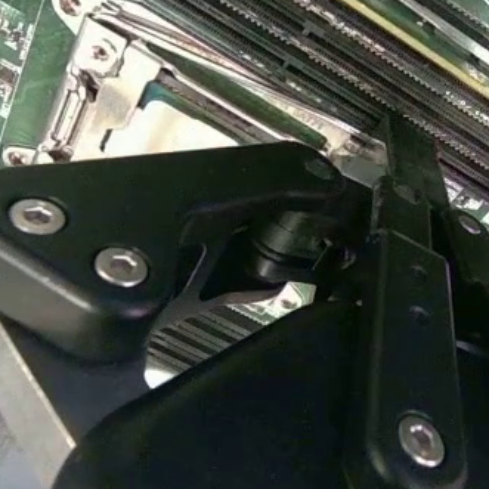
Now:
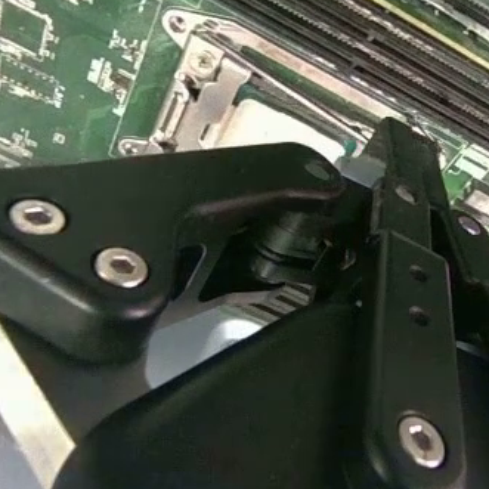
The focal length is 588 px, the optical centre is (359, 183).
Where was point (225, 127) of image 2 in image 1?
[132, 134]
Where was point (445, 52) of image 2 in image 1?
[399, 53]
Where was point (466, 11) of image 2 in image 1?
[425, 2]
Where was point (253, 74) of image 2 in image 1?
[163, 71]
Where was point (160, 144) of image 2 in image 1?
[50, 153]
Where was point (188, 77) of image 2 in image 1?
[83, 72]
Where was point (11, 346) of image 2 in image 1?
on the gripper
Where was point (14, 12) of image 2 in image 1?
out of view
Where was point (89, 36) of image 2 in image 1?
out of view
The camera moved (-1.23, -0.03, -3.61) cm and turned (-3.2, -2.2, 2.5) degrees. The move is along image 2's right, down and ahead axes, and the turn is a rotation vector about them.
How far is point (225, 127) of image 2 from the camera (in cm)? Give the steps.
Same point in image 1: (132, 134)
Lens distortion: small
Without the rotation = (132, 134) rotated by (3.2, 2.2, -2.5) degrees = (154, 111)
Shift in x = 154 - 225 = -71 px
Pixels from centre = 154 - 359 = -205 px
Depth = (focal length * move right - pixels from centre * move ahead) / shift = (588 * (-1.23) - (-205) * (-3.61)) / (-71) = (-723.24 - 740.05) / (-71) = -1463.29 / (-71) = 20.6 cm
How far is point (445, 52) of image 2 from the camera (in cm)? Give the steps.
Same point in image 1: (399, 53)
Lens distortion: small
Without the rotation = (399, 53) rotated by (3.2, 2.2, -2.5) degrees = (416, 15)
Shift in y = 15 - 52 = -37 px
Pixels from centre = 15 - 183 = -168 px
Depth = (focal length * move down - pixels from centre * move ahead) / shift = (588 * (-0.03) - (-168) * (-3.61)) / (-37) = (-17.64 - 606.48) / (-37) = -624.12 / (-37) = 16.9 cm
